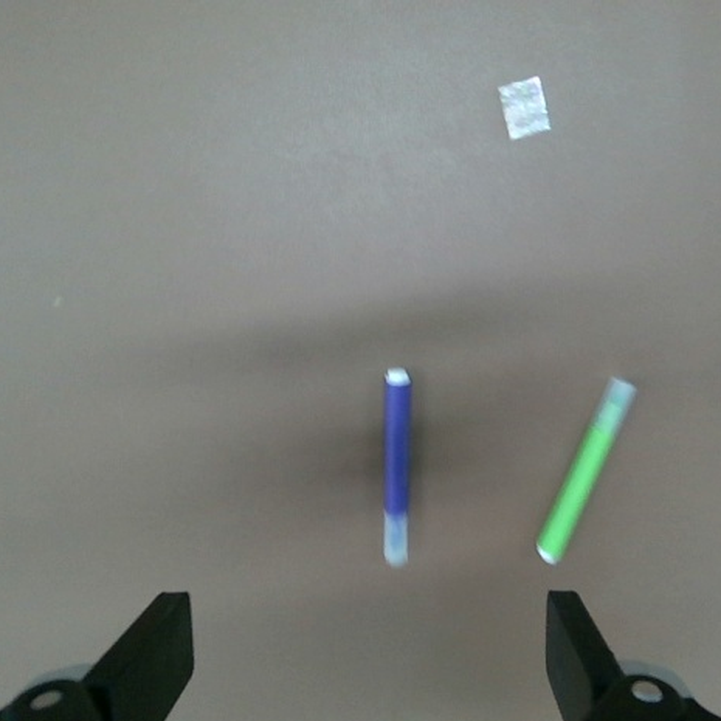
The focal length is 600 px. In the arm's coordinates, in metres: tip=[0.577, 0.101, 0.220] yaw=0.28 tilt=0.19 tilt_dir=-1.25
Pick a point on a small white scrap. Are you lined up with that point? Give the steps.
Small white scrap: pixel (524, 109)
Spot straight below the gripper: (387, 382)
Error right in the image ≈ 0.083 m
Error up in the image ≈ 0.158 m
Image right, in the arm's axes = (cos(yaw), sin(yaw)) = (cos(0.28), sin(0.28)) = (0.961, 0.276)
Image up, in the arm's axes = (-sin(yaw), cos(yaw)) = (-0.276, 0.961)
Move = error right × image right + error up × image up = 0.083 × (0.961, 0.276) + 0.158 × (-0.276, 0.961) = (0.036, 0.175) m
Goal = tip + move = (0.577, 0.101) + (0.036, 0.175) = (0.613, 0.276) m
Distance to move = √(0.036² + 0.175²) = 0.179 m
Lined up (within 0.02 m)? 0.179 ≥ 0.02, so no
